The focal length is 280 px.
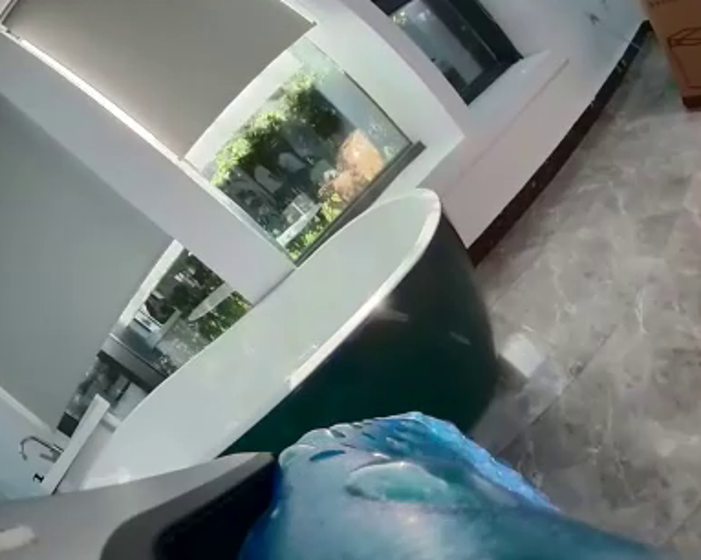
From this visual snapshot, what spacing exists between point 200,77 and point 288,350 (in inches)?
43.71

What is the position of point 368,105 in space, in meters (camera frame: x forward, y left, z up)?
(1.278, -0.117, 0.842)

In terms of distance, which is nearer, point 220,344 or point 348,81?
point 220,344

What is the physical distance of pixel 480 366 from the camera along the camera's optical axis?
63.1cm

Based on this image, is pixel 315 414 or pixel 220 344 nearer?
pixel 315 414

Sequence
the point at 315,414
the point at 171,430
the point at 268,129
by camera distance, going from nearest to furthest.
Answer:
the point at 315,414, the point at 171,430, the point at 268,129

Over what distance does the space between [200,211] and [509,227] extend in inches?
48.97

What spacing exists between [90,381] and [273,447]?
145.0 centimetres

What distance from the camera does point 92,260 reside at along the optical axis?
0.860 metres

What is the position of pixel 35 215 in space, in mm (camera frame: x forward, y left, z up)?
(722, 1322, 356)

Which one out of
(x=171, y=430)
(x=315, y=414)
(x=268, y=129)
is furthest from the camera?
(x=268, y=129)

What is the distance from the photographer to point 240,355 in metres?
0.924

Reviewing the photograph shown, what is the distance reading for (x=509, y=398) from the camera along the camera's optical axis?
687 mm

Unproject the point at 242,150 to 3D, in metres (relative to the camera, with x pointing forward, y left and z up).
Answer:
(1.164, 0.465, 0.606)

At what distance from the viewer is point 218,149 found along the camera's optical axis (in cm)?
112.6

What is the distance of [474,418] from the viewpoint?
0.680 m

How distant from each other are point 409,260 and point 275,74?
114.3 cm

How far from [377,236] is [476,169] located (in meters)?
0.572

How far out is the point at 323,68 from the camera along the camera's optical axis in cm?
117.8

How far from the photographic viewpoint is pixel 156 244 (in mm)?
947

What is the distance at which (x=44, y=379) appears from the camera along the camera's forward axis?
845 mm

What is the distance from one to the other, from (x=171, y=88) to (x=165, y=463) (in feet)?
4.640

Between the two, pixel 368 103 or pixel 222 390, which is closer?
pixel 222 390
